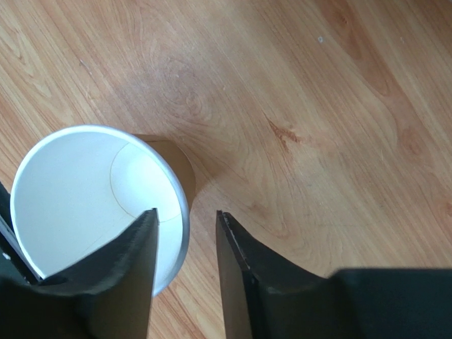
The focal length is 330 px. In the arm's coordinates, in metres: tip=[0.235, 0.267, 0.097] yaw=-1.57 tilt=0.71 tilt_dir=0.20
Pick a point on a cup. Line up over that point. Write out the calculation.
Cup: pixel (98, 174)
Where the gripper would land: (186, 219)
Error right in the picture ≈ -0.070 m
Error up in the picture ≈ 0.010 m
Picture right, in the arm's axes = (cos(yaw), sin(yaw)) = (cos(-1.57), sin(-1.57)) = (0.001, -1.000)
Picture up, in the arm's axes = (-sin(yaw), cos(yaw)) = (1.000, 0.001)
Move = error right × picture right + error up × picture up = -0.070 × (0.001, -1.000) + 0.010 × (1.000, 0.001) = (0.010, 0.070) m
New position = tip + move = (0.235, 0.267) + (0.010, 0.070) = (0.245, 0.337) m
Distance to move = √(0.010² + 0.070²) = 0.071 m
Lined up to begin with (within 0.02 m)? 0.071 ≥ 0.02, so no
